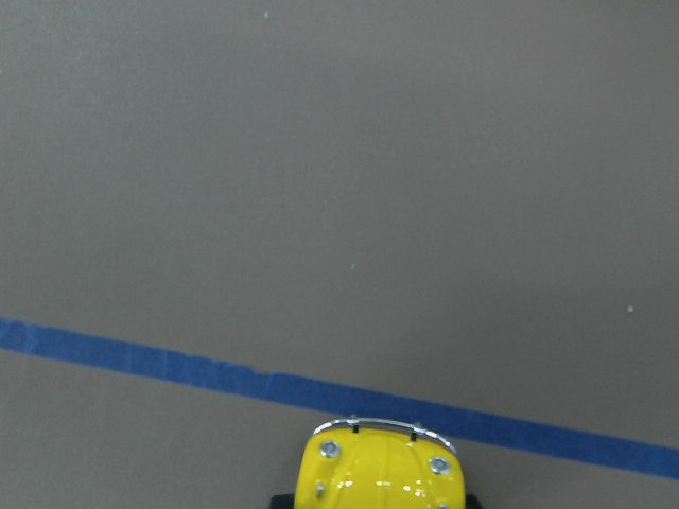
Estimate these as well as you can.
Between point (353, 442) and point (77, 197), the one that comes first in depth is point (353, 442).
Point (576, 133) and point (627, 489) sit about 0.129m from each other.
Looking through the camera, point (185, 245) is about 0.175m away.
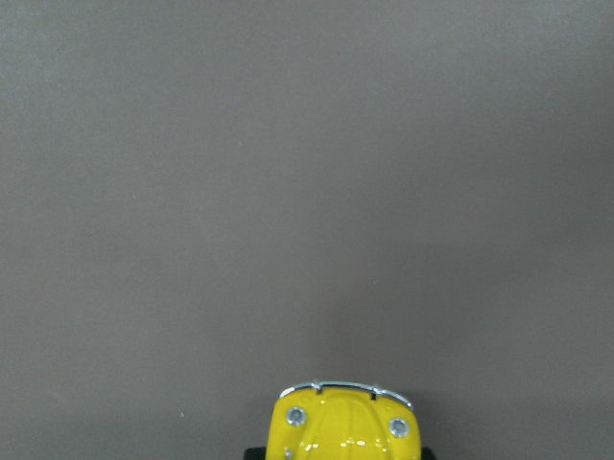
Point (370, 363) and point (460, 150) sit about 0.098m from each other.
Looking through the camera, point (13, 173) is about 0.177m away.
